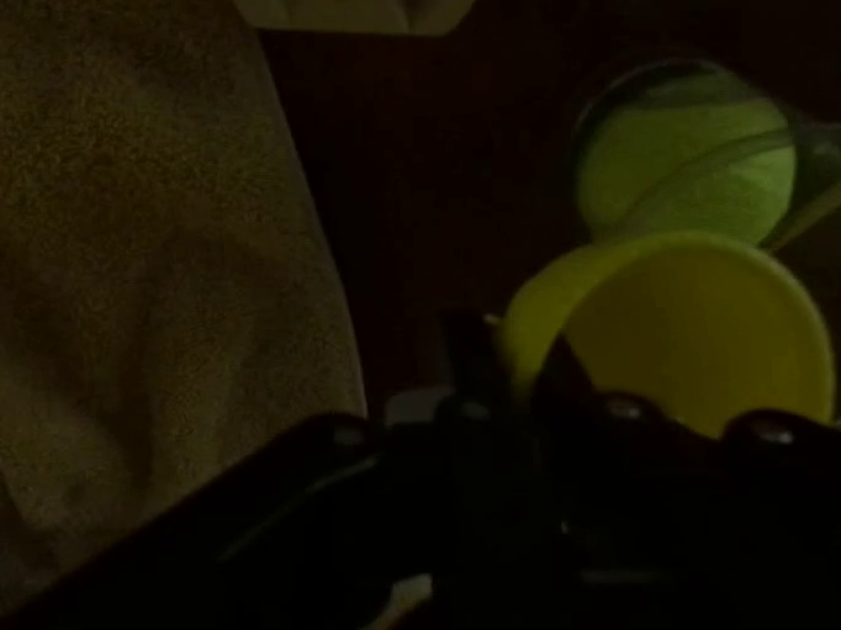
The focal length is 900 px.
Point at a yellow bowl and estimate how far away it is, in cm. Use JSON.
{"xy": [714, 350], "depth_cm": 18.1}
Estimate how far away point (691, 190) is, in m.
0.240
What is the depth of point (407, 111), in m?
0.293
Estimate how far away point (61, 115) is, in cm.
27.6
